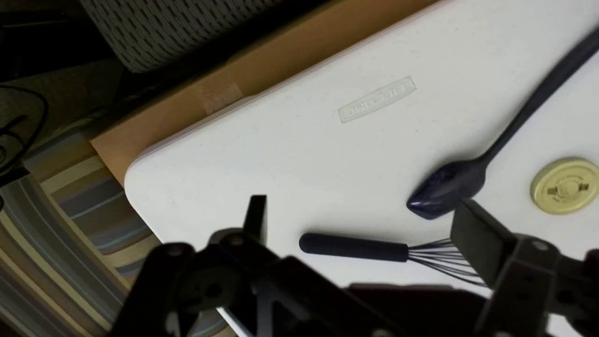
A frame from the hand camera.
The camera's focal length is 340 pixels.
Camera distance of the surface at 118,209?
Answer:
Approximately 47.5 centimeters.
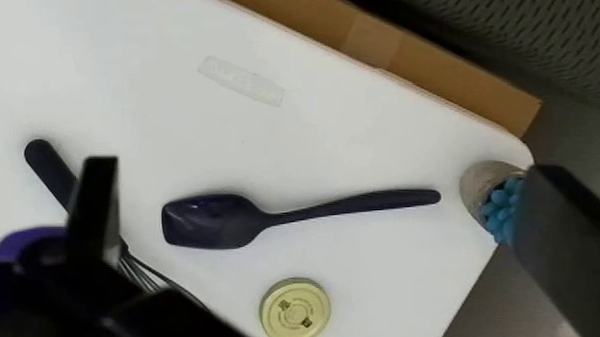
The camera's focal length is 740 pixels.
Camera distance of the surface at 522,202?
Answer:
Approximately 17.0 centimeters.
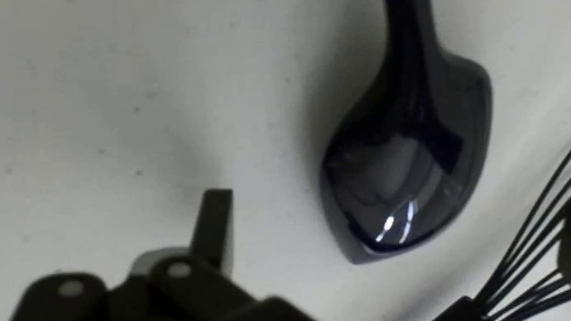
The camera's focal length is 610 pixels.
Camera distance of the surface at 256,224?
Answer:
Approximately 17.9 centimeters.
